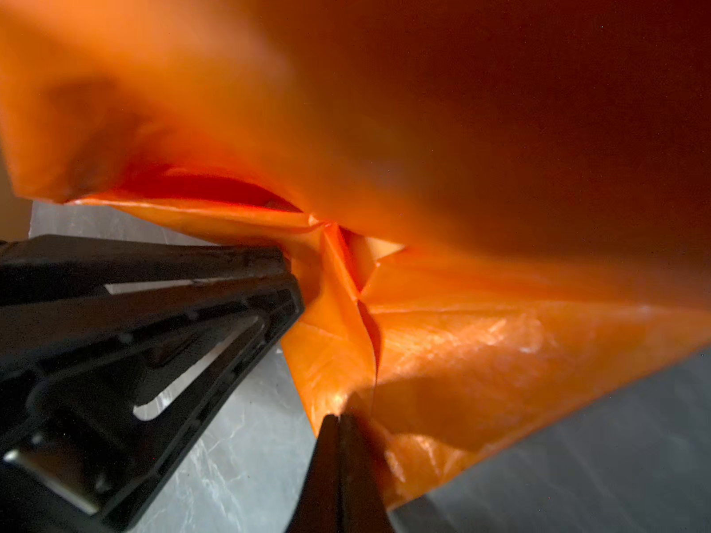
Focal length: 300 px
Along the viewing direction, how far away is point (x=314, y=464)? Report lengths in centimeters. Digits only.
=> 7.3
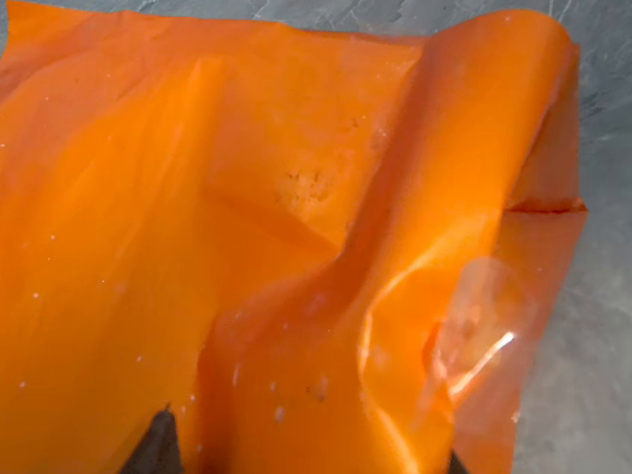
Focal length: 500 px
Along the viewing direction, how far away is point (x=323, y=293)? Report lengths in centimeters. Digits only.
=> 9.9
